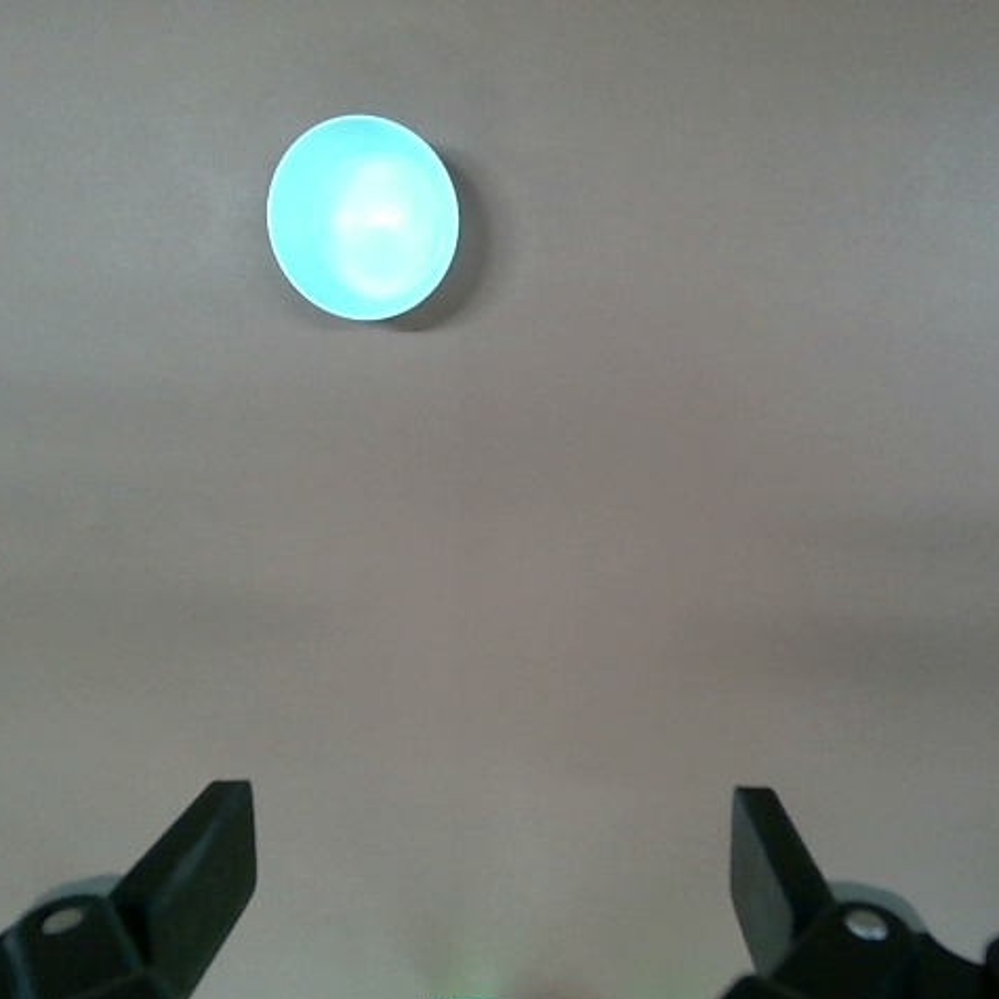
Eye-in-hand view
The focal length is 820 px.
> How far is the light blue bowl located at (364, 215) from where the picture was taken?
~21.0 inches
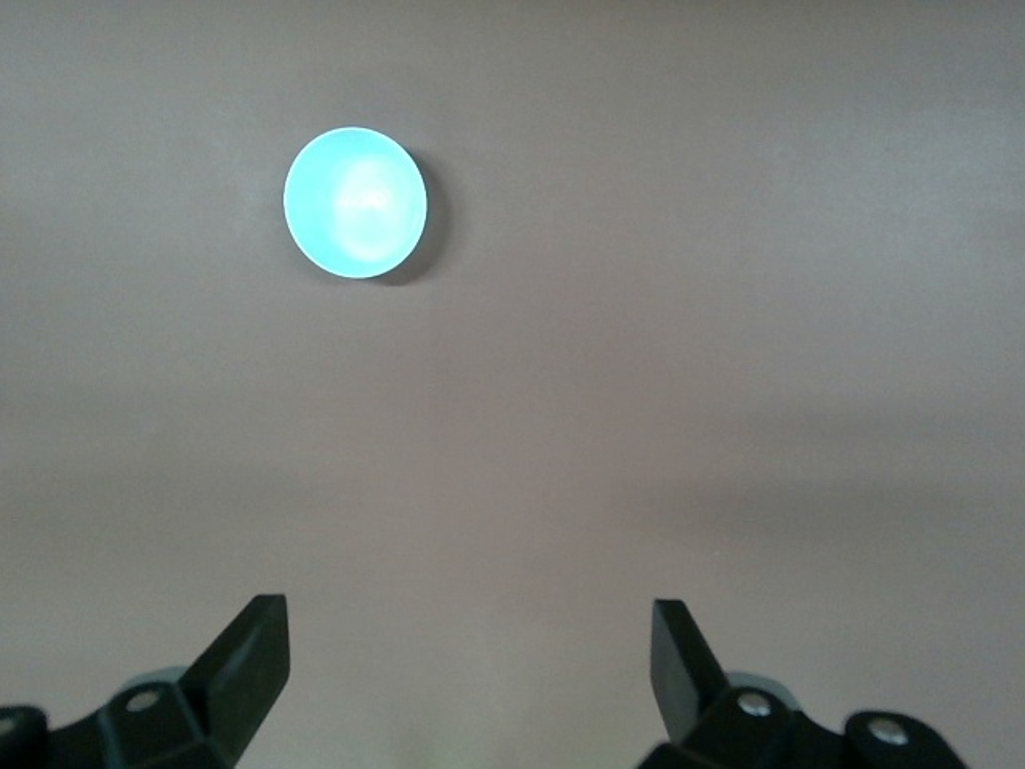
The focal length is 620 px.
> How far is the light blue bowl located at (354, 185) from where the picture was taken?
~21.4 inches
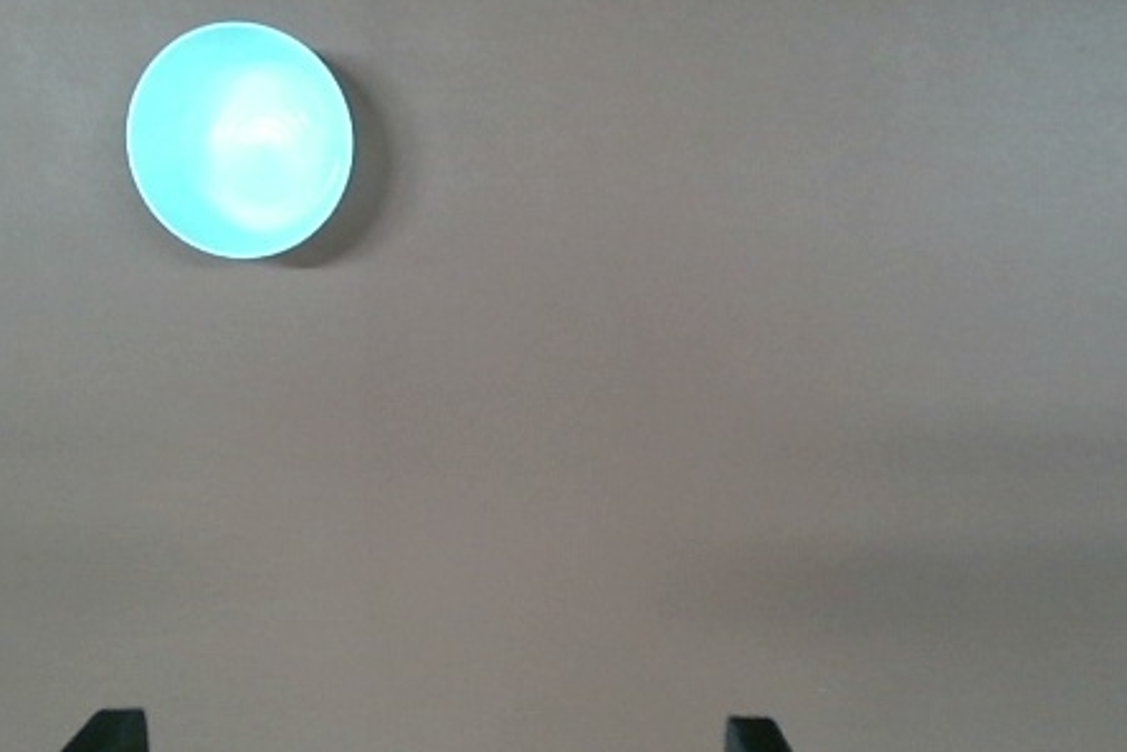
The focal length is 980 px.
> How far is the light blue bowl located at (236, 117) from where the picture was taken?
~21.4 inches
